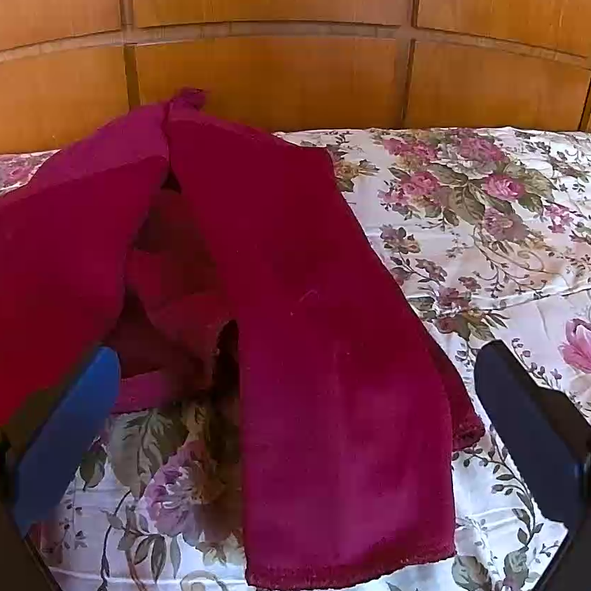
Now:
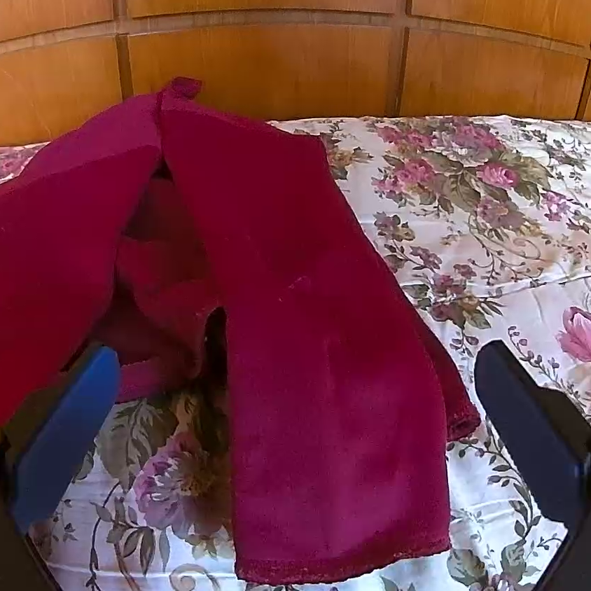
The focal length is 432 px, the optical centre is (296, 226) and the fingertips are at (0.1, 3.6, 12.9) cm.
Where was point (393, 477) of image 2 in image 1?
[400, 485]
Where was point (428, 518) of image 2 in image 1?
[434, 526]
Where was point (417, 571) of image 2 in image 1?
[423, 578]
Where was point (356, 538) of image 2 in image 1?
[363, 544]
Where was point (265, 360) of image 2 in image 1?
[278, 375]
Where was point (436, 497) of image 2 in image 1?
[442, 505]
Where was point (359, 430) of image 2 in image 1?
[367, 440]
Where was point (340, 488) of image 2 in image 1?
[348, 496]
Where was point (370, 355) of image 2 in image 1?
[379, 368]
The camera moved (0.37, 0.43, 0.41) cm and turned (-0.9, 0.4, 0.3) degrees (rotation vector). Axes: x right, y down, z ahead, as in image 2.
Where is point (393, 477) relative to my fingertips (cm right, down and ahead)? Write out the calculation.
Same point in image 1: (400, 485)
Lens distortion: too large to triangulate
Estimated depth ≈ 15.6 cm
Right of the camera ≈ 4.1 cm
Down from the camera ≈ 10.6 cm
From the fingertips = (right, down, depth) - fingertips = (4.1, 10.6, 15.6) - (0.1, 3.6, 12.9) = (4.0, 7.0, 2.7) cm
Would closing now pinch that exact spot? no
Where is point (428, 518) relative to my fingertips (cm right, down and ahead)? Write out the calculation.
Same point in image 1: (434, 526)
Lens distortion: too large to triangulate
Estimated depth ≈ 14.2 cm
Right of the camera ≈ 5.5 cm
Down from the camera ≈ 12.1 cm
From the fingertips = (right, down, depth) - fingertips = (5.5, 12.1, 14.2) - (0.1, 3.6, 12.9) = (5.4, 8.5, 1.3) cm
Would closing now pinch that exact spot? no
